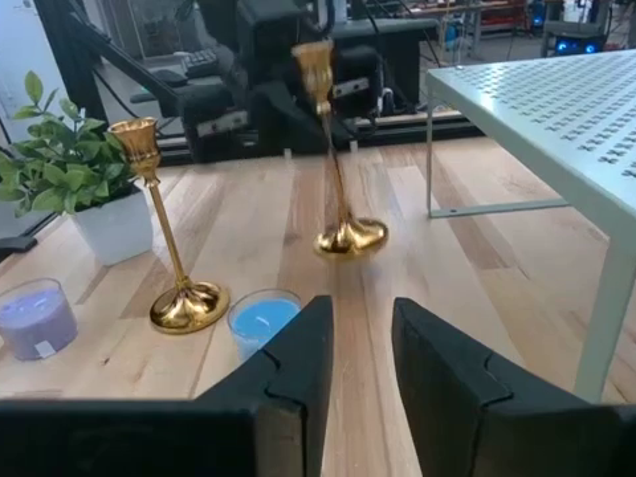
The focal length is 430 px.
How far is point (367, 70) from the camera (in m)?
0.389
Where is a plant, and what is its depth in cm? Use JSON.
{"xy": [70, 174], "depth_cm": 36.1}
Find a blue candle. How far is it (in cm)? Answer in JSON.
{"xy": [264, 317], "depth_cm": 29.2}
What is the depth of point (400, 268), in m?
0.397
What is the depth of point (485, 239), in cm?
42.7
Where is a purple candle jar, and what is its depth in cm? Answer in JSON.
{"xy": [28, 312], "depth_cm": 33.0}
